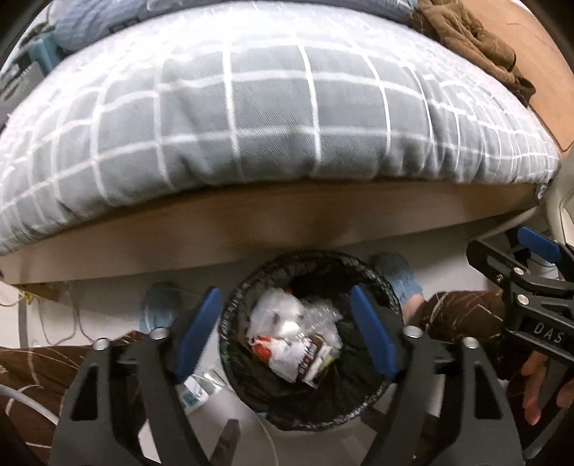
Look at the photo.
The black-lined bin at x=250, y=283 sits 31.4 cm from the camera.
The depth at the surface at x=306, y=90 is 11.0 cm.
Seen from the camera, of the surface at x=236, y=220 and the surface at x=114, y=269 the further one is the surface at x=114, y=269.
Seen from the camera, the surface at x=402, y=277 lies at a depth of 53.6 cm.
Comparing the surface at x=440, y=82 with the surface at x=342, y=216, the object at greater depth is the surface at x=342, y=216.
Along the camera's viewing axis, the surface at x=330, y=414 is 24.3 cm out.
